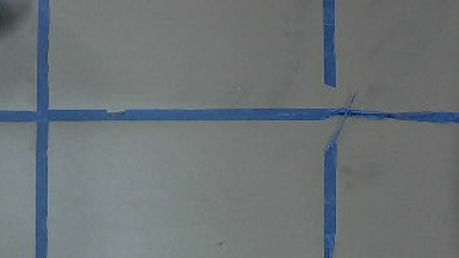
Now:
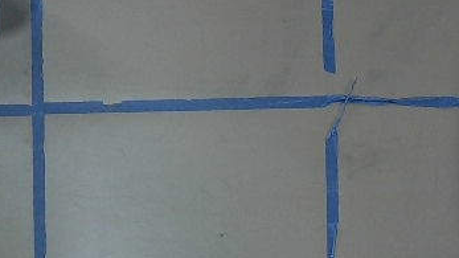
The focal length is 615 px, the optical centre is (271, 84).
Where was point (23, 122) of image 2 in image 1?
[26, 128]
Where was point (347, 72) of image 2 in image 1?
[347, 85]
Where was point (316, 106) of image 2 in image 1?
[316, 119]
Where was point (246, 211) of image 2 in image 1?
[245, 220]
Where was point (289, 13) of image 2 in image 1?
[291, 27]
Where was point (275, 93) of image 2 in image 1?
[276, 105]
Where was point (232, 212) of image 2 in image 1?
[231, 221]
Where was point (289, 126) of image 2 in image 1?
[288, 137]
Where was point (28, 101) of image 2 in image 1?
[32, 108]
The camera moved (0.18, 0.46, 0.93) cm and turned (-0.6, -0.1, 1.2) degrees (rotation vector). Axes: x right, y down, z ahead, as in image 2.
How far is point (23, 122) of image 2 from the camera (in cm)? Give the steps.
Same point in image 1: (26, 128)
Lens distortion: small
Without the rotation = (26, 128) rotated by (0.6, 0.1, -1.2) degrees = (28, 127)
Disparity in x = 28 - 23 = 5 px, too small to triangulate
Depth by eye: about 51.2 cm
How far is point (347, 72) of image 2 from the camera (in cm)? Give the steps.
Same point in image 1: (347, 85)
Lens distortion: small
Without the rotation = (347, 85) rotated by (0.6, 0.1, -1.2) degrees = (348, 77)
Disparity in y = 77 - 72 = 5 px, too small to triangulate
Depth by eye: about 51.0 cm
